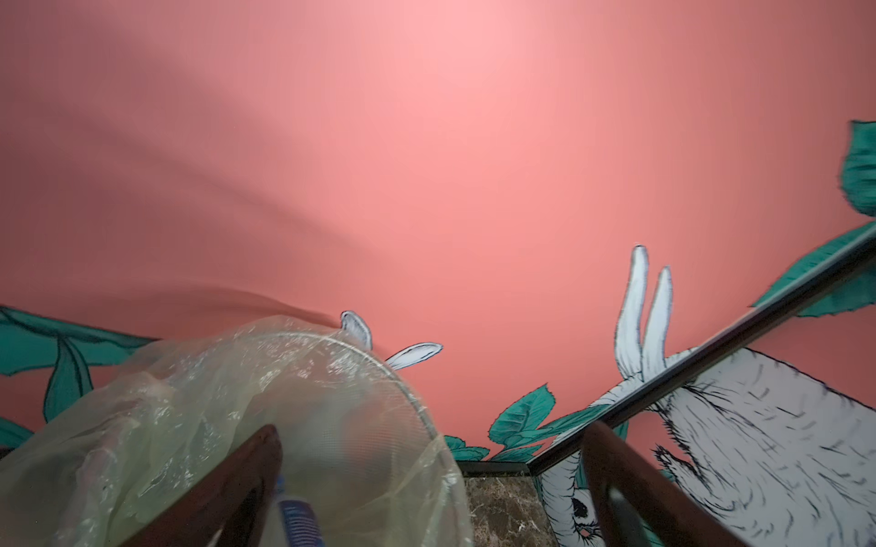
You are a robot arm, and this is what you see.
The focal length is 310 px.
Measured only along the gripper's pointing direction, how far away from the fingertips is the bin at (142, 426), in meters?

Looks like 0.061 meters.

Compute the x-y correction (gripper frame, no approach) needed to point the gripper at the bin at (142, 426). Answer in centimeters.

You'd move 16.7 centimeters to the left and 7.3 centimeters down.

